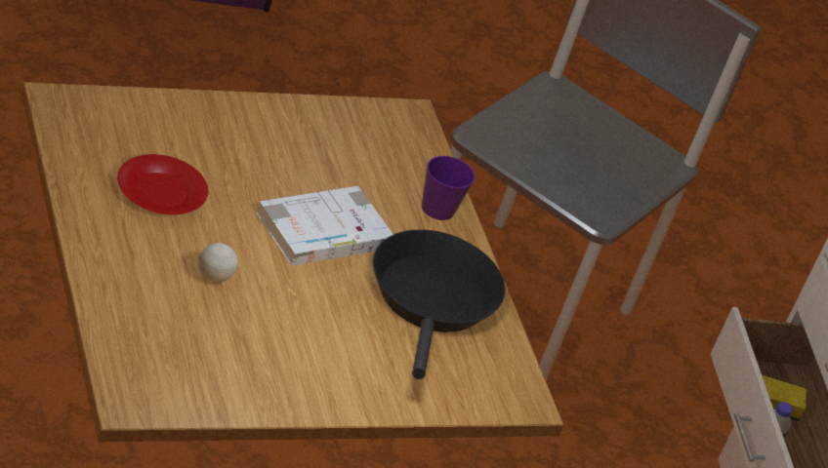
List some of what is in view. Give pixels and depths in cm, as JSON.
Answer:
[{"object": "cup", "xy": [445, 186], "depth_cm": 422.5}, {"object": "book", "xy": [323, 224], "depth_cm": 414.9}]

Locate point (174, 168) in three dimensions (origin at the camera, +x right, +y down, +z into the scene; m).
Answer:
(-0.427, -0.117, 4.188)

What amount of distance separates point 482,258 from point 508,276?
1362 mm

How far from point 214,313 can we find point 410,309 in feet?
1.163

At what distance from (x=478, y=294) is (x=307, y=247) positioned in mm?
319

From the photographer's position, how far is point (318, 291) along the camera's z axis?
4.057m

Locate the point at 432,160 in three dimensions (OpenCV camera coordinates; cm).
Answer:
(3.3, -13.4, 427.0)

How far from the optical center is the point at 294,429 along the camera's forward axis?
12.446ft

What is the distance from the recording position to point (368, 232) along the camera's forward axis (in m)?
4.166

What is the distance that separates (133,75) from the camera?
18.835 ft

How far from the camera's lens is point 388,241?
163.04 inches

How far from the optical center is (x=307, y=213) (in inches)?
163.85

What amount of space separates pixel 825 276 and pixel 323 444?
110.1 centimetres

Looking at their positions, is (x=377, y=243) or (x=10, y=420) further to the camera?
(x=10, y=420)

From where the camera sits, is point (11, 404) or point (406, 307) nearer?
point (406, 307)

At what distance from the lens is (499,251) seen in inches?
220.40

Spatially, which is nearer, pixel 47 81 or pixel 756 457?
pixel 756 457

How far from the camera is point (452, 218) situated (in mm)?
4304
